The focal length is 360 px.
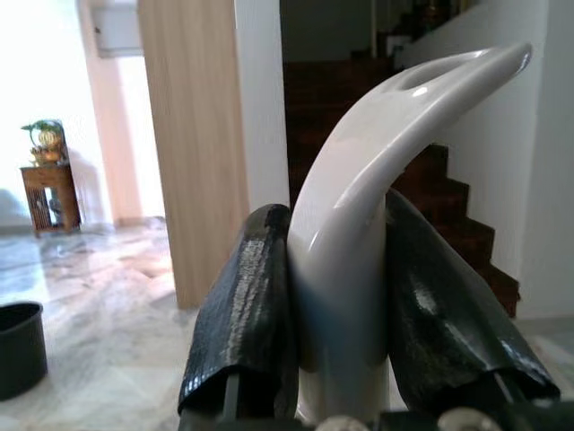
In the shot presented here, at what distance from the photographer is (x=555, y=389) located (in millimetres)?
62

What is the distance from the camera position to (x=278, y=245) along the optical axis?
68 millimetres

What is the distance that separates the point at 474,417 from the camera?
60mm

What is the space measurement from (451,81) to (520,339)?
0.05 metres

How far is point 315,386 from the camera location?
7.2cm

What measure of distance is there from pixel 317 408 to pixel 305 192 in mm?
45

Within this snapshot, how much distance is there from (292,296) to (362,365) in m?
0.02

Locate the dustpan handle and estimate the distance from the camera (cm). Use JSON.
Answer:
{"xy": [358, 224], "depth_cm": 6.0}

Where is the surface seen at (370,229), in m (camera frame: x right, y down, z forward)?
(0.013, 0.003, 0.061)

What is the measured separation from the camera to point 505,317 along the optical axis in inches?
2.45

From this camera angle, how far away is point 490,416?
2.36 inches

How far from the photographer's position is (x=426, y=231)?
69 mm

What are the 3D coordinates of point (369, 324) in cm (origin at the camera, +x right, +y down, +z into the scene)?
(1.4, 2.2, 6.8)

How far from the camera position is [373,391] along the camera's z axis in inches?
2.91
